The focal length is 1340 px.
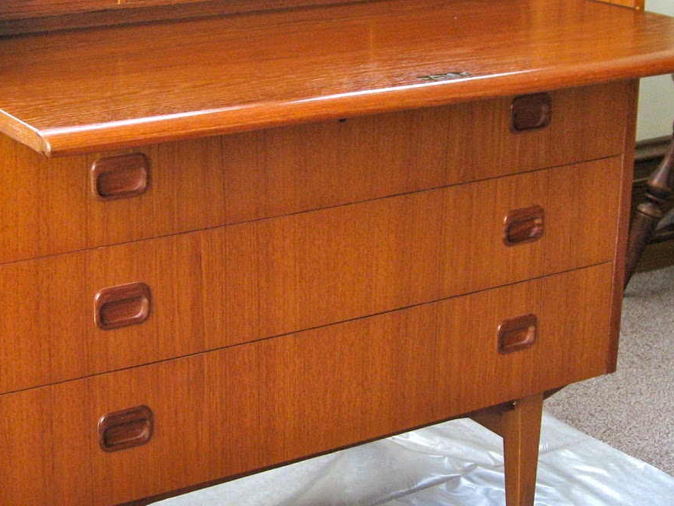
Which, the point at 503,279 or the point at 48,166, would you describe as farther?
the point at 503,279

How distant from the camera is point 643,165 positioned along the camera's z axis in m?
3.40

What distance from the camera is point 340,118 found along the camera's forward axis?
1541mm

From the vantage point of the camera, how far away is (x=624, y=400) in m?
2.71

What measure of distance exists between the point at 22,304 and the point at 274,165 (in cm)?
36

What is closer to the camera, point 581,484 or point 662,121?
point 581,484

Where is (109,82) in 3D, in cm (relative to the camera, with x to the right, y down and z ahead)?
(-26, -20, 154)

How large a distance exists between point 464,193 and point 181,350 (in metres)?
0.46

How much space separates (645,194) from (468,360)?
4.81ft

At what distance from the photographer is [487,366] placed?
1991 millimetres

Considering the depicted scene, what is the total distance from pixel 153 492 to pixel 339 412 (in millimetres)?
289

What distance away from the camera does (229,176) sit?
5.46 ft

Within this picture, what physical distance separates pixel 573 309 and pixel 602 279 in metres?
0.07

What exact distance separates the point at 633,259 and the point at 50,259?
1.80 metres

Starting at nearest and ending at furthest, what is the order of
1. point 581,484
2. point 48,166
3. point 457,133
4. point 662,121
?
1. point 48,166
2. point 457,133
3. point 581,484
4. point 662,121

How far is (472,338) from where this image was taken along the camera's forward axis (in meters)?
1.96

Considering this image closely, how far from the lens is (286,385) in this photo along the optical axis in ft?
5.92

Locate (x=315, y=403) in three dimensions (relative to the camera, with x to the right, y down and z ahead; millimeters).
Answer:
(-30, 207, 1841)

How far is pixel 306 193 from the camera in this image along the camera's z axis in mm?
1732

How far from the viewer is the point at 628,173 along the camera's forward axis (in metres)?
2.02

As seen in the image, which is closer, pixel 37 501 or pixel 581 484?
pixel 37 501

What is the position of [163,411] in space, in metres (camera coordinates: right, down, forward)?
(-0.22, 0.20, 1.71)

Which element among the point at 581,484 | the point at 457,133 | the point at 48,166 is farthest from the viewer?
the point at 581,484
